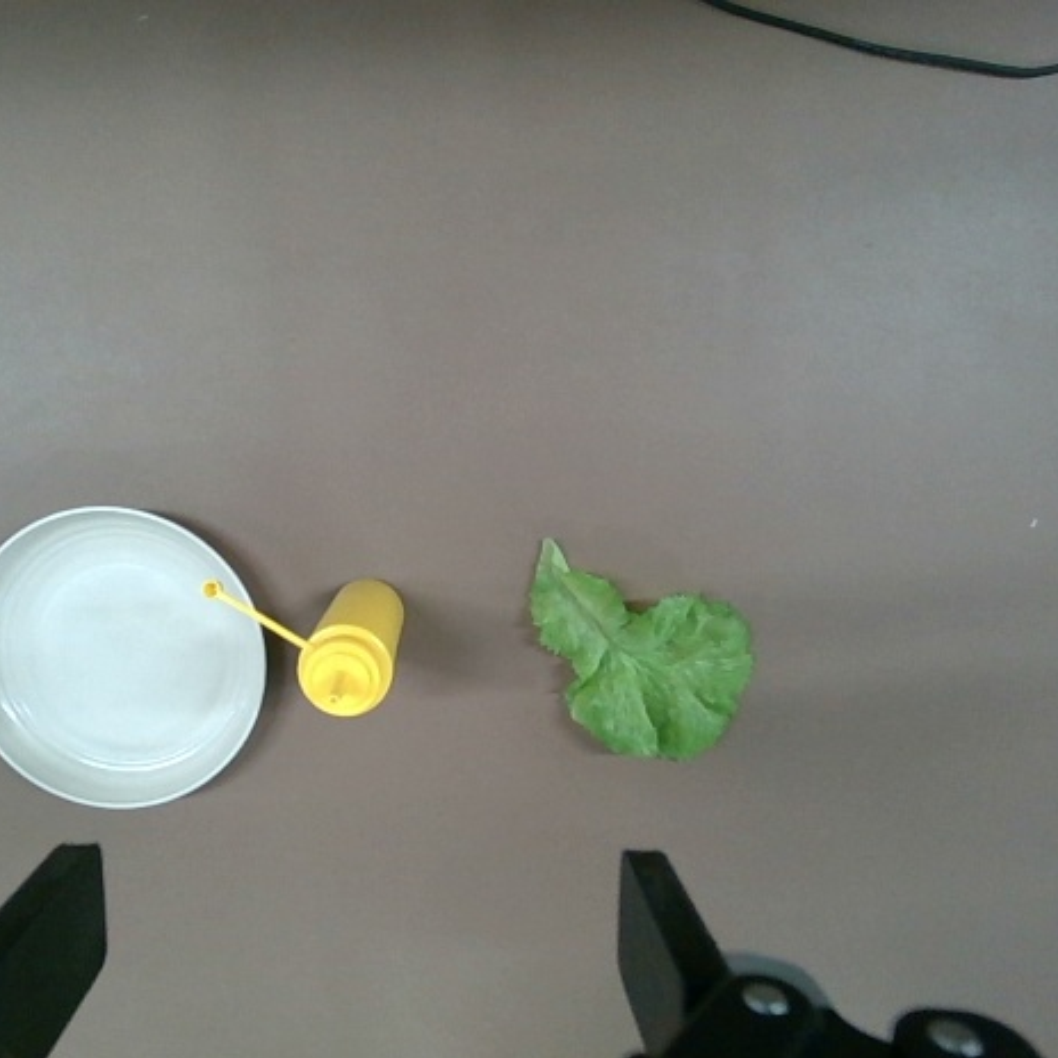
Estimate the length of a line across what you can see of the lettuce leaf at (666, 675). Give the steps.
True size ≈ 14.0 cm
Edges: (537, 628), (738, 702)
Size in pixels = √((738 - 537)² + (702 - 628)²) = 214 px
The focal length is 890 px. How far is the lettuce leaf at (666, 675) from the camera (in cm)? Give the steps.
Distance = focal length × true size / size in pixels = 890 × 14.0 / 214 = 58.2 cm
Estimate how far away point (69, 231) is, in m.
0.548
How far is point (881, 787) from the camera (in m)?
0.589
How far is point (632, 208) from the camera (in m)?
0.541
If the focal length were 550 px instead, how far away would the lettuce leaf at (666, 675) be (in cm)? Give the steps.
Distance = focal length × true size / size in pixels = 550 × 14.0 / 214 = 36.0 cm
